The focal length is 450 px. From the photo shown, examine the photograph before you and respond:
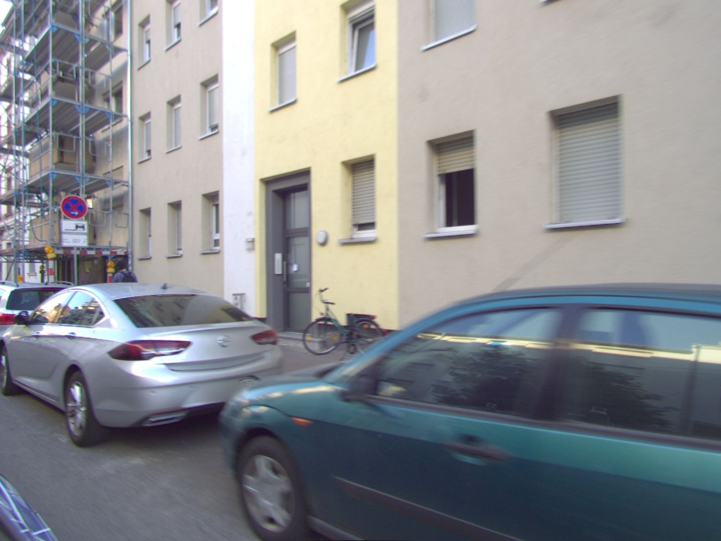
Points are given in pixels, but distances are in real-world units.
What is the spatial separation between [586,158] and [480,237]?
1574 mm

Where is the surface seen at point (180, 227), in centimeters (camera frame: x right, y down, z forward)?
(-468, -109, 1173)

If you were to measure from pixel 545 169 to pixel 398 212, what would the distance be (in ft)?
7.53

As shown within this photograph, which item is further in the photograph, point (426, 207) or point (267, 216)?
point (267, 216)

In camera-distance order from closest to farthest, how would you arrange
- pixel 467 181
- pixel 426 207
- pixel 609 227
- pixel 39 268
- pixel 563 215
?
pixel 609 227 < pixel 563 215 < pixel 426 207 < pixel 467 181 < pixel 39 268

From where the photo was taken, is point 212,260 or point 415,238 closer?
point 415,238

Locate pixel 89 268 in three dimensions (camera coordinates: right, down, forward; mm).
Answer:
(-10135, -73, 16827)

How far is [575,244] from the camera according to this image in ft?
17.6

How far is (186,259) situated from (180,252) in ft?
3.19

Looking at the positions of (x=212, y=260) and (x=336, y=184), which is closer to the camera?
(x=336, y=184)

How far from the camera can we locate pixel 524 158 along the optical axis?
579 centimetres

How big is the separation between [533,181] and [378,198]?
8.98ft

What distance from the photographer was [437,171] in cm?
689

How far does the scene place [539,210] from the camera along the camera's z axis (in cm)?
565

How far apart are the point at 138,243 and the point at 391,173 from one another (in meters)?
9.51

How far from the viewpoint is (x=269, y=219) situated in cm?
947

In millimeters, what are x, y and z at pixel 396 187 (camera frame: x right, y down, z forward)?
(568, -1278, 7128)

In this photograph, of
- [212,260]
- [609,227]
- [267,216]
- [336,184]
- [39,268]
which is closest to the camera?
[609,227]

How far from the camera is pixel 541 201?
18.3 ft

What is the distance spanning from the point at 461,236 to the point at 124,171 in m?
12.5

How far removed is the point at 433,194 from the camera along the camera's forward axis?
6.85 metres

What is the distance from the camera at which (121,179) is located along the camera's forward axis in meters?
14.7

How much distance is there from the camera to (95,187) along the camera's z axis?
571 inches
